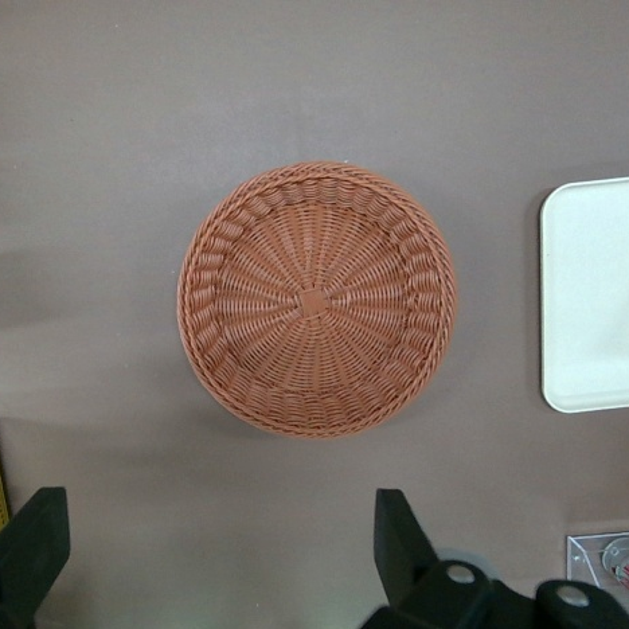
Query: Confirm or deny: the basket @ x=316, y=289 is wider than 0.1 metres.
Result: yes
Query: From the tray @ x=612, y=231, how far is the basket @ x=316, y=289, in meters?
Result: 0.339 metres
